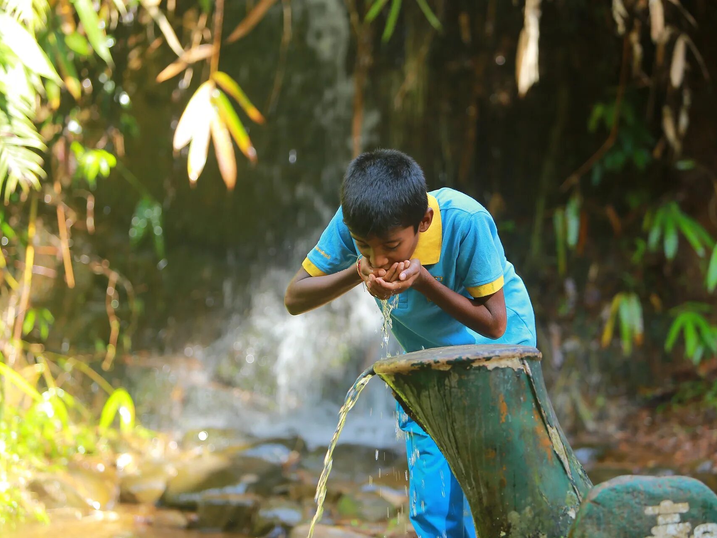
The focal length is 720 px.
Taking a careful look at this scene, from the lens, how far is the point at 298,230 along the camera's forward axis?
677 cm

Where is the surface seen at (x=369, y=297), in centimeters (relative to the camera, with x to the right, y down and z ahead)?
(10, 26, 661)

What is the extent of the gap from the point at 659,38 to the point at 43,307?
16.1 ft

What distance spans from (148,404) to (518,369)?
4572 mm

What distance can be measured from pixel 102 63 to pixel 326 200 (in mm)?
2306

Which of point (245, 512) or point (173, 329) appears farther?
point (173, 329)

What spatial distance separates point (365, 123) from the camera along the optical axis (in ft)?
22.0

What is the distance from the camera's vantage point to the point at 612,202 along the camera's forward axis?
594 cm

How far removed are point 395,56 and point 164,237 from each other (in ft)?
8.58

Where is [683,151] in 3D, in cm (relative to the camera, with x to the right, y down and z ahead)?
(251, -90, 561)

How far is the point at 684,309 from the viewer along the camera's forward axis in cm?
506

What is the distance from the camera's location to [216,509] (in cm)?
408

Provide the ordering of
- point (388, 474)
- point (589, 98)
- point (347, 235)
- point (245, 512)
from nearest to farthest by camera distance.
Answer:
point (347, 235), point (245, 512), point (388, 474), point (589, 98)

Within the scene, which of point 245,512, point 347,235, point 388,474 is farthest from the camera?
point 388,474

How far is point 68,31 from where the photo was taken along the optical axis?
14.0 feet

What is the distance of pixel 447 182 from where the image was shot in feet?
20.5

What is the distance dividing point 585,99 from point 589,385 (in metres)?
2.32

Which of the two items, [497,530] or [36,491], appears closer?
[497,530]

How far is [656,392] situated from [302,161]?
365 cm

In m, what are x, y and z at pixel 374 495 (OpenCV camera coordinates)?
(0.09, 1.32, 4.20)

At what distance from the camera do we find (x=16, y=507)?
12.3 feet

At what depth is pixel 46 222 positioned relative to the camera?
222 inches

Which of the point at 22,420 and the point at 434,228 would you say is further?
the point at 22,420
